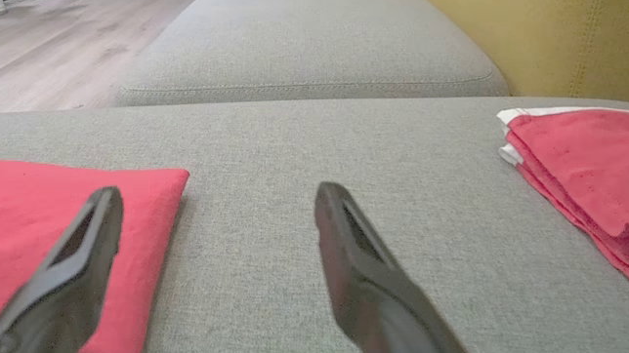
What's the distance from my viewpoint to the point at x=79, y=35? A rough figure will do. 7 feet
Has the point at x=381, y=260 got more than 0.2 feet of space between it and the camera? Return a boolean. true
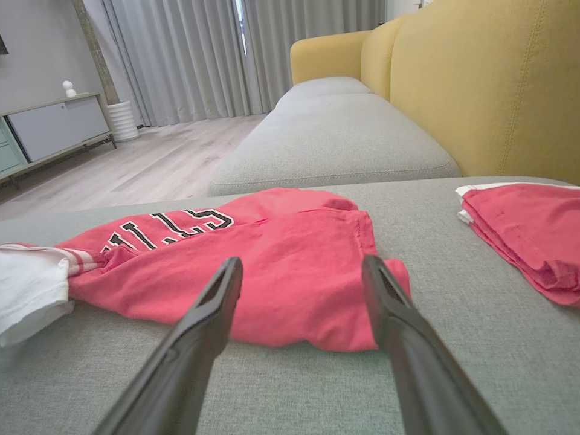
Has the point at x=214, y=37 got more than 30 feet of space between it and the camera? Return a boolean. false
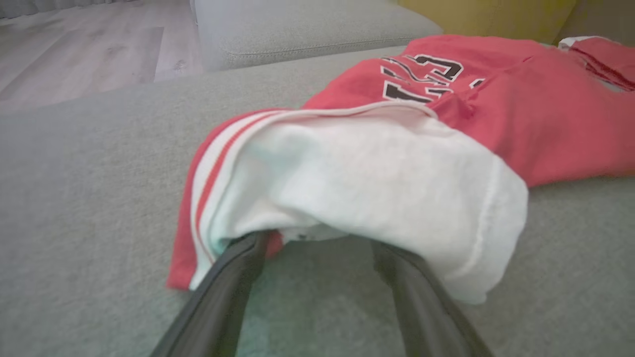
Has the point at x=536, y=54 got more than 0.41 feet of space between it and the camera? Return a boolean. true
